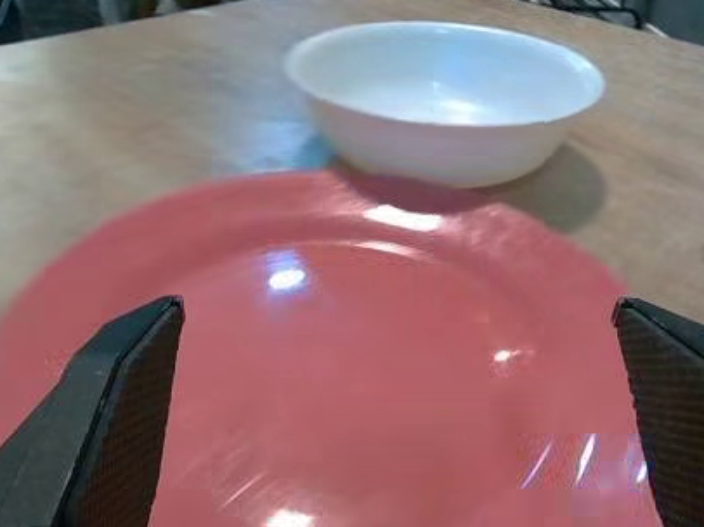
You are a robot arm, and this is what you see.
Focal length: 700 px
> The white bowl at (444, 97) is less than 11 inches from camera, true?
nope
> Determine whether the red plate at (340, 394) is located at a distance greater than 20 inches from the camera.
nope
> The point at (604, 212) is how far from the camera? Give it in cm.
32.5
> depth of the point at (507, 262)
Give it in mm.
261
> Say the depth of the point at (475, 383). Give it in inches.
8.7
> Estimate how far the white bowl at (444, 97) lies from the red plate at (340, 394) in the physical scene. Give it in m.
0.246
